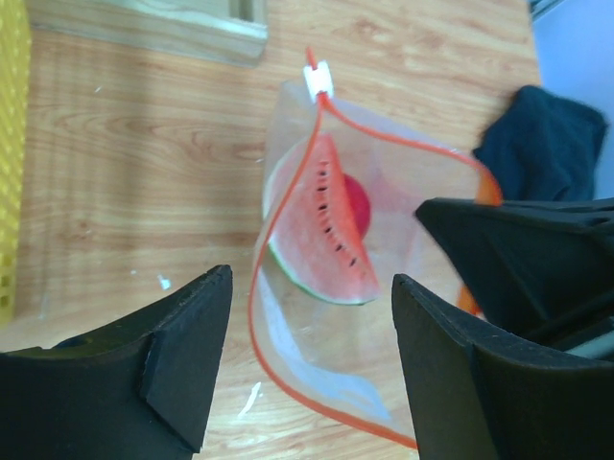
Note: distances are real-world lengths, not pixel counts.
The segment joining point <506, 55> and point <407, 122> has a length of 0.276 metres.
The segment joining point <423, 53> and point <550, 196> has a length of 0.269 metres.
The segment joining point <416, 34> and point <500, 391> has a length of 0.583 metres.
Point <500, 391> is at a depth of 0.063 metres.
